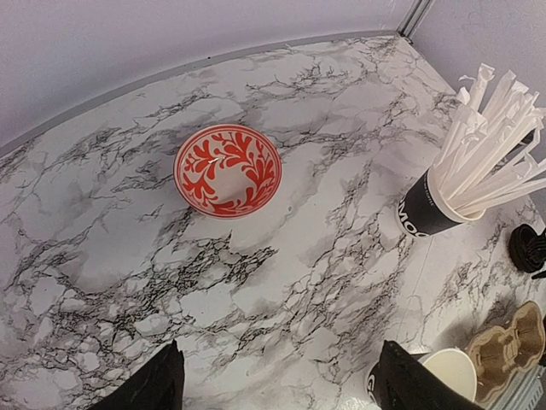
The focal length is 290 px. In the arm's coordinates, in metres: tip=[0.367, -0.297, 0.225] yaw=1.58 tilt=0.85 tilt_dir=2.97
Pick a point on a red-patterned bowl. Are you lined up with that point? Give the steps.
Red-patterned bowl: pixel (228, 171)
Spot straight below the gripper: (243, 338)
Error right in the picture ≈ -0.023 m
Error up in the picture ≈ 0.193 m
Picture right, in the arm's axes = (cos(yaw), sin(yaw)) = (cos(1.58), sin(1.58)) = (-0.009, 1.000)
Picture up, in the arm's axes = (-sin(yaw), cos(yaw)) = (-1.000, -0.009)
Move = error right × picture right + error up × picture up = -0.023 × (-0.009, 1.000) + 0.193 × (-1.000, -0.009) = (-0.193, -0.025) m
Goal = tip + move = (0.367, -0.297) + (-0.193, -0.025) = (0.174, -0.322) m
Length of the move = √((-0.193)² + (-0.025)²) = 0.195 m
Lined up (within 0.02 m)? 0.195 ≥ 0.02, so no
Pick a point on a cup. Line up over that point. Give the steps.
Cup: pixel (425, 213)
Spot straight below the gripper: (243, 338)
Error right in the picture ≈ 0.204 m
Error up in the picture ≈ 0.128 m
Picture right, in the arm's axes = (cos(yaw), sin(yaw)) = (cos(1.58), sin(1.58)) = (-0.009, 1.000)
Picture up, in the arm's axes = (-sin(yaw), cos(yaw)) = (-1.000, -0.009)
Move = error right × picture right + error up × picture up = 0.204 × (-0.009, 1.000) + 0.128 × (-1.000, -0.009) = (-0.130, 0.203) m
Goal = tip + move = (0.367, -0.297) + (-0.130, 0.203) = (0.237, -0.094) m
Length of the move = √((-0.130)² + 0.203²) = 0.241 m
Lined up before moving (within 0.02 m)? 0.241 ≥ 0.02, so no
